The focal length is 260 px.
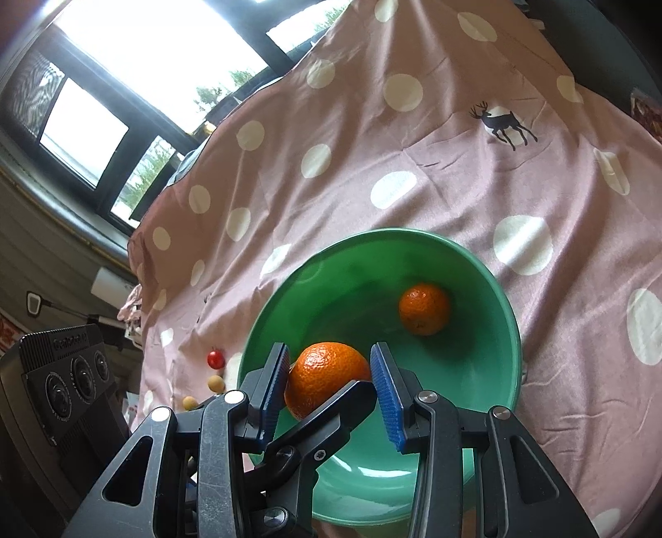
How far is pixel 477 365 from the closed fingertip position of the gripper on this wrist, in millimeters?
111

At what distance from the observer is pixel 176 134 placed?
2.831ft

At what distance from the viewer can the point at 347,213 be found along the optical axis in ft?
1.116

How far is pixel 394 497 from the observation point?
121 mm

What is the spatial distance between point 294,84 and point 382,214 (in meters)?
0.374

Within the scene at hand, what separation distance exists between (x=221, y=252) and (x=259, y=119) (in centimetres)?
29.7

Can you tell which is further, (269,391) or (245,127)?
(245,127)

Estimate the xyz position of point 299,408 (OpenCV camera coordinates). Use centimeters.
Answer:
(-1.5, 5.8, 10.9)

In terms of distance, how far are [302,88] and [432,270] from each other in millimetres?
458

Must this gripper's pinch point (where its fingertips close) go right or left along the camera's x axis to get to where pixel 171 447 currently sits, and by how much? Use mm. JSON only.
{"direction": "left", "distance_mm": 49}

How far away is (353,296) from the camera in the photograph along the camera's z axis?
0.805ft

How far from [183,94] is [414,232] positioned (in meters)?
1.342

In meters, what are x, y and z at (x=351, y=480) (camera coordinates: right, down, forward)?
(0.016, 0.153, 0.155)

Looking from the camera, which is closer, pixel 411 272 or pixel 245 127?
pixel 411 272

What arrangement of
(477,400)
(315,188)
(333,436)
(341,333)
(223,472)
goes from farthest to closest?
(315,188)
(341,333)
(477,400)
(333,436)
(223,472)

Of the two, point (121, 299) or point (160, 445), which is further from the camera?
point (121, 299)

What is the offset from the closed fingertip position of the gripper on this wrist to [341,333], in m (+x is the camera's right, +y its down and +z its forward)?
(0.009, 0.012, 0.118)

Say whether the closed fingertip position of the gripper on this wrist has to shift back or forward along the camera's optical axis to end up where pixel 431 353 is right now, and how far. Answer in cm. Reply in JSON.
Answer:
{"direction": "forward", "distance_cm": 6.3}

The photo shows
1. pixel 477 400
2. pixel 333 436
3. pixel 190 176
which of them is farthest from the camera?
pixel 190 176

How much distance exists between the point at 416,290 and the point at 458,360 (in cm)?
6.5

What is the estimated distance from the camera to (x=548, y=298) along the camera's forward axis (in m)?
0.146

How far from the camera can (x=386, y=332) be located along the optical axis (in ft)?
0.742

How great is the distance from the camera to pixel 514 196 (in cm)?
20.8

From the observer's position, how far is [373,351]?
11.2cm

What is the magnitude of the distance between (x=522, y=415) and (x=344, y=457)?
0.487 ft

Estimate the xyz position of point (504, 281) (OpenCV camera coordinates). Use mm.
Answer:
(150, -2, 182)

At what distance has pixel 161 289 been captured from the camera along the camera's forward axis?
25.67 inches
